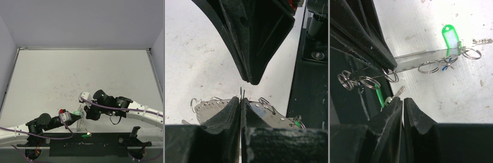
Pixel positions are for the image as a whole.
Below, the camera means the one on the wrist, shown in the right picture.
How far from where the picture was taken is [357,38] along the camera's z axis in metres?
0.105

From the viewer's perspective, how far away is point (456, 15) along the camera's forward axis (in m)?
0.250

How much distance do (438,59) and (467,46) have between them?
0.052 meters

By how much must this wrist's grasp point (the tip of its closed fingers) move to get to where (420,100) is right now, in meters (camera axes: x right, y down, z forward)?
(0.026, 0.017, 0.127)

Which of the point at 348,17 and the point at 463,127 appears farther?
the point at 348,17

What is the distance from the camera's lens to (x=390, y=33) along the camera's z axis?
27.5cm

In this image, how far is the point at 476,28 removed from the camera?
9.71 inches

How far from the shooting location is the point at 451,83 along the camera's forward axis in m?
0.263

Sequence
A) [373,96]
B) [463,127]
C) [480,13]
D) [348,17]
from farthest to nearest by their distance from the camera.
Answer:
1. [373,96]
2. [480,13]
3. [348,17]
4. [463,127]

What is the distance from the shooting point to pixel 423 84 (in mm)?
272

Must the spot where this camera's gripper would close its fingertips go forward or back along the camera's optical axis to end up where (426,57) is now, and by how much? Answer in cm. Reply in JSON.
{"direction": "forward", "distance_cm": 11.5}

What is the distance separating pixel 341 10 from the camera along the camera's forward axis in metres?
0.091

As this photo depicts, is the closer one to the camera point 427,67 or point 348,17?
point 348,17

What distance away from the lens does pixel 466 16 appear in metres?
0.247

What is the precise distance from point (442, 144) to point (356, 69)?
0.953ft

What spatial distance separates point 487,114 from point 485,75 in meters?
0.067

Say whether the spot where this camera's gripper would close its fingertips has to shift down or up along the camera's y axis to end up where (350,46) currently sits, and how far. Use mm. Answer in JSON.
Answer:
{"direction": "up", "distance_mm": 44}

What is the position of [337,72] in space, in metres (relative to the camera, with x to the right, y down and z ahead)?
(-0.156, -0.020, 0.302)

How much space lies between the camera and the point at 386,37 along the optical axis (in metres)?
0.277

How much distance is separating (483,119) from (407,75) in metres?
0.153

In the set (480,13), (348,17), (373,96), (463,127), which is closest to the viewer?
(463,127)

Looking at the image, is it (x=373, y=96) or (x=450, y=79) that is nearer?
(x=450, y=79)

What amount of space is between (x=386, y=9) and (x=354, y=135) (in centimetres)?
28.1

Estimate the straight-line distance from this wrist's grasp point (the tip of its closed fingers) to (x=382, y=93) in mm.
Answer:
148

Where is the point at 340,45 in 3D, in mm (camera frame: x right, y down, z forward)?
(-52, -27, 106)

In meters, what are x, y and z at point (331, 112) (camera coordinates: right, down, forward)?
(-0.175, 0.068, 0.315)

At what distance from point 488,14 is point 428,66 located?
12.8 centimetres
